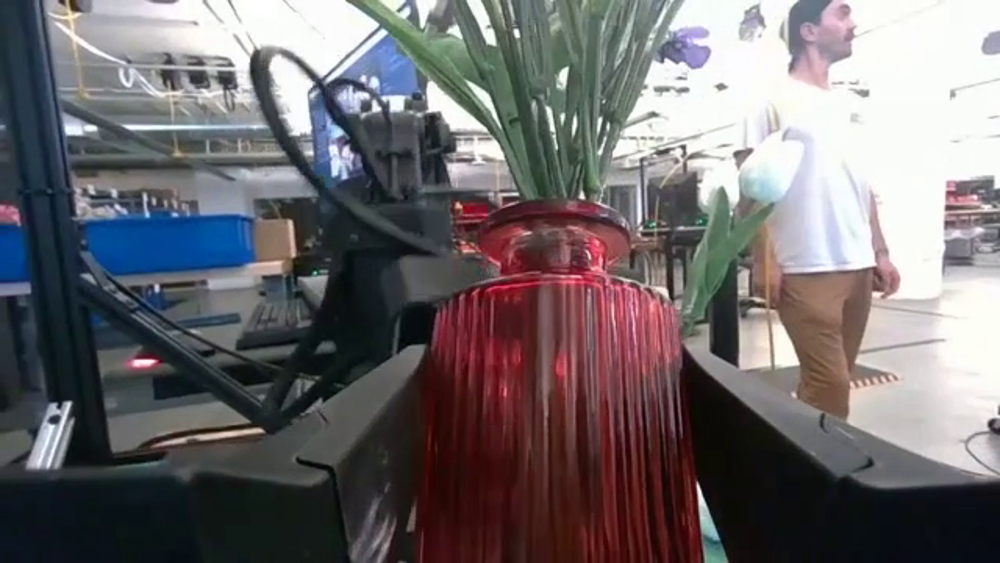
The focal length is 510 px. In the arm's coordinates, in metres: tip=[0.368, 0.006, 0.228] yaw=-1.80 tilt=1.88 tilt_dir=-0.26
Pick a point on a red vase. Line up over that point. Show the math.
Red vase: pixel (555, 410)
Where the gripper would land: (555, 369)
Offset right in the picture ≈ -0.002 m
Offset up in the picture ≈ -0.026 m
Picture right, in the arm's axes = (cos(yaw), sin(yaw)) = (cos(-1.80), sin(-1.80)) = (-0.227, -0.974)
Picture up, in the arm's axes = (-sin(yaw), cos(yaw)) = (0.974, -0.227)
Move = offset right × picture right + offset up × picture up = -0.002 × (-0.227, -0.974) + (-0.026) × (0.974, -0.227) = (-0.025, 0.008) m
Goal = tip + move = (0.368, 0.006) + (-0.025, 0.008) = (0.343, 0.014) m
Distance to move = √((-0.025)² + 0.008²) = 0.026 m
Already lined up (within 0.02 m)? 0.026 ≥ 0.02, so no
